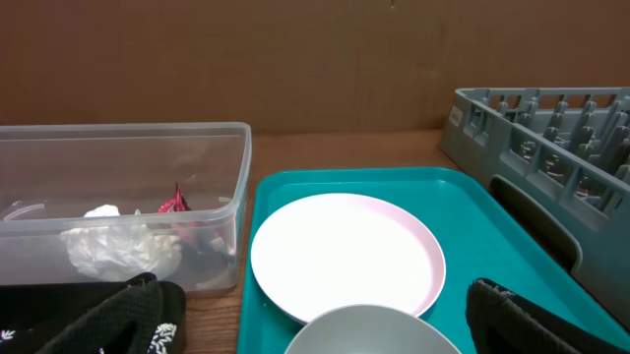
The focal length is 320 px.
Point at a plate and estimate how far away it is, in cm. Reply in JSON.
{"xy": [346, 252], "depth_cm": 33.1}
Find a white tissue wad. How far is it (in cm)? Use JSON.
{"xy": [114, 252], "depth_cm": 24.4}
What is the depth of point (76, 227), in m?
0.223
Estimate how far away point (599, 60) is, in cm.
61.5
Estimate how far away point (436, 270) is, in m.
0.297
